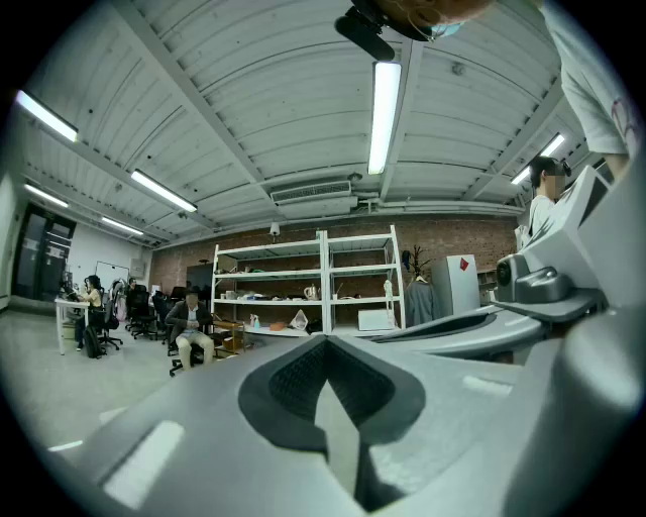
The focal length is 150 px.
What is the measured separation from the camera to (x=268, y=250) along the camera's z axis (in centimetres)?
235.3

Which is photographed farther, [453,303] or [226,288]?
[226,288]

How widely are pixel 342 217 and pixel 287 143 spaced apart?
57.80 inches

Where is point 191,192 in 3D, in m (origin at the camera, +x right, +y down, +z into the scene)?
(-2.349, -1.189, 2.044)

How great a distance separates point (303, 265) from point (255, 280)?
95.6 cm

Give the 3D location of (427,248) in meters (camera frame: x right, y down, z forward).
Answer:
(1.799, -0.190, 2.373)

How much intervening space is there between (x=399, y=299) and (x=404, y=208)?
1.548 meters

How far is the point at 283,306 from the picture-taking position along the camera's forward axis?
2579 millimetres

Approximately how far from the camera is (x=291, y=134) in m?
1.406

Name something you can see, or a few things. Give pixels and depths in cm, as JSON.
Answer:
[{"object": "seated person", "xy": [189, 325], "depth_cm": 139.6}]

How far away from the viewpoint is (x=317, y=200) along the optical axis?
227.3cm

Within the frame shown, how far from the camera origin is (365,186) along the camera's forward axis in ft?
7.709

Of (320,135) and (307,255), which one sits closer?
(320,135)

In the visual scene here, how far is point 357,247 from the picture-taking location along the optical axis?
2.386m

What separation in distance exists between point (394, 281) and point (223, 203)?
11.132 feet

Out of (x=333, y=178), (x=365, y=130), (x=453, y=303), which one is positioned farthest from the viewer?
(x=333, y=178)

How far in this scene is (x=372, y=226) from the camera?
2.613 metres

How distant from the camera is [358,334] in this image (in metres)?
1.686
